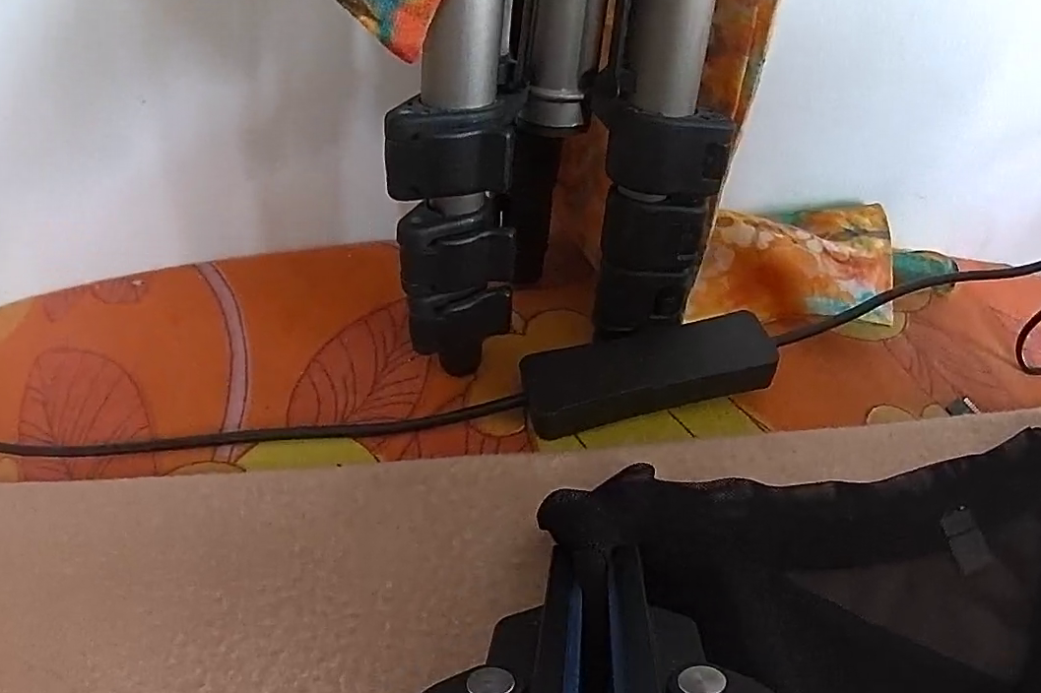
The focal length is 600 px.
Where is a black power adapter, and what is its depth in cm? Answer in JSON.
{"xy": [651, 374], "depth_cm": 15.9}
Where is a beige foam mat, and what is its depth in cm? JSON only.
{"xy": [163, 640], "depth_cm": 10.5}
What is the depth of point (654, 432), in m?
0.159
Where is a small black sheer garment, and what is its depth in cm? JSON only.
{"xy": [951, 640], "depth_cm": 11.6}
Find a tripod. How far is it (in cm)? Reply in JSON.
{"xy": [508, 148], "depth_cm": 12.0}
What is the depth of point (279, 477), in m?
0.138
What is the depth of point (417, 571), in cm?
12.7
